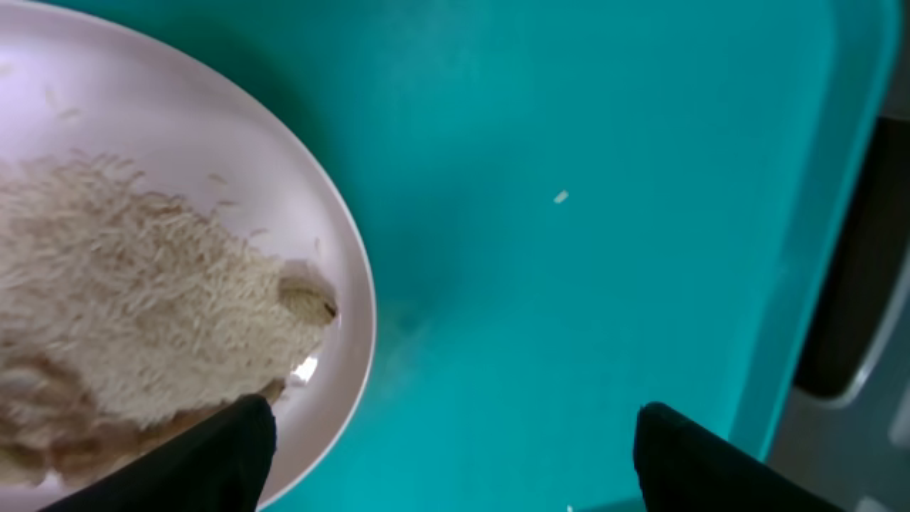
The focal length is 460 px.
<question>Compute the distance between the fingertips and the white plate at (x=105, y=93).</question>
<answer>5.3 in</answer>
